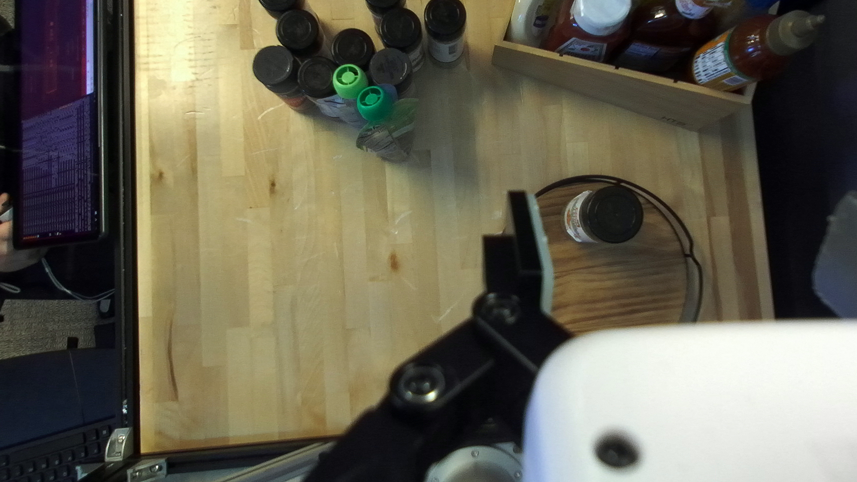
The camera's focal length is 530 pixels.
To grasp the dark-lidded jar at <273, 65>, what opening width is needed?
About 37 mm.
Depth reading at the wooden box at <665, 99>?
About 590 mm.
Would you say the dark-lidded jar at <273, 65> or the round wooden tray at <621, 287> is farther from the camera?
The round wooden tray.
